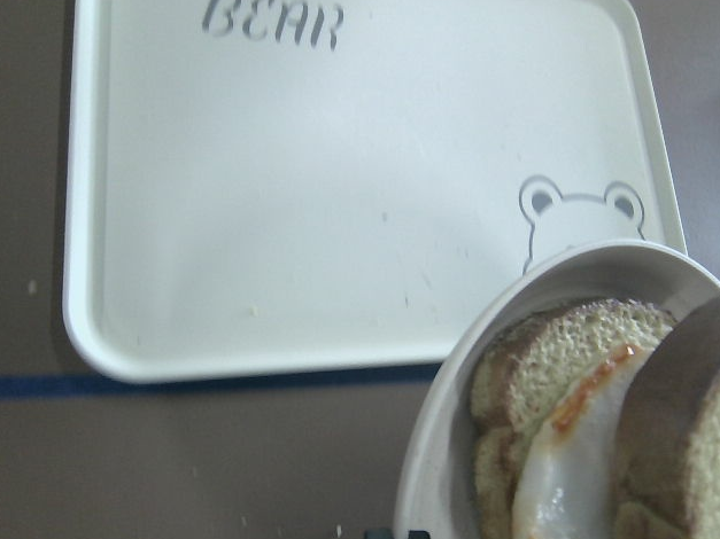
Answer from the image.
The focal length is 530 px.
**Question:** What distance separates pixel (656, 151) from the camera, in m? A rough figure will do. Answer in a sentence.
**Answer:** Pixel (656, 151) appears at a camera distance of 0.40 metres.

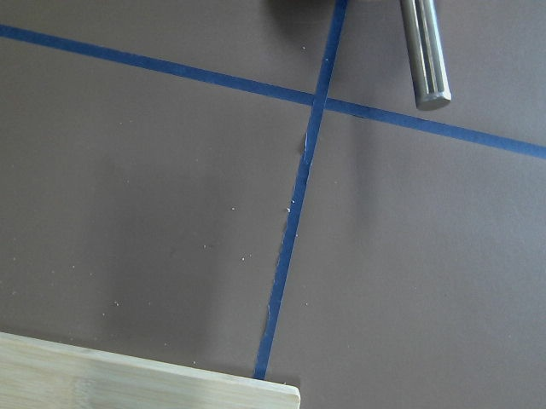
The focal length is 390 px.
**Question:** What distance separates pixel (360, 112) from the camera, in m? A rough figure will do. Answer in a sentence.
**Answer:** Pixel (360, 112) appears at a camera distance of 0.34 metres.

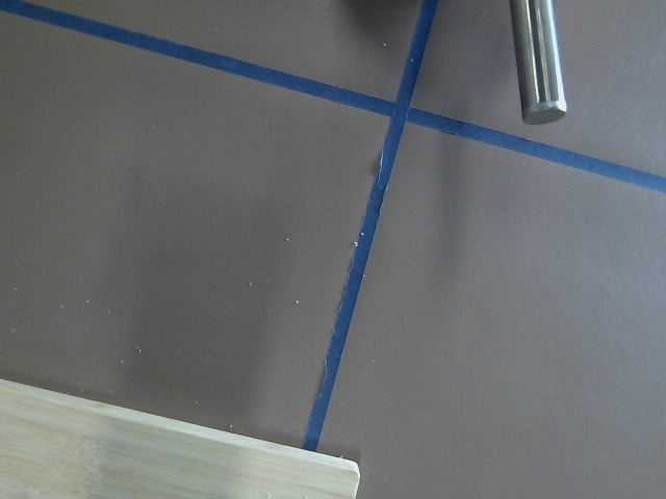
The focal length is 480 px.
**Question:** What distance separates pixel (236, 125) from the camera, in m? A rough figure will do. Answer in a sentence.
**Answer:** Pixel (236, 125) appears at a camera distance of 0.33 metres.

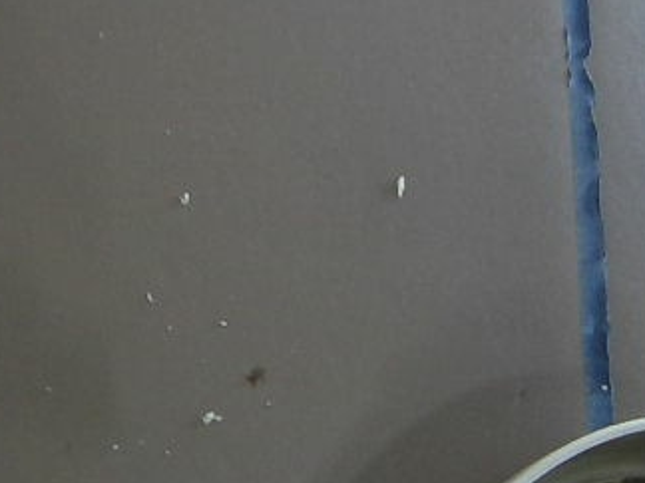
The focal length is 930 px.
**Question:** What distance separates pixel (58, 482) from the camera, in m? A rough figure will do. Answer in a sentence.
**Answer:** Pixel (58, 482) appears at a camera distance of 0.23 metres.

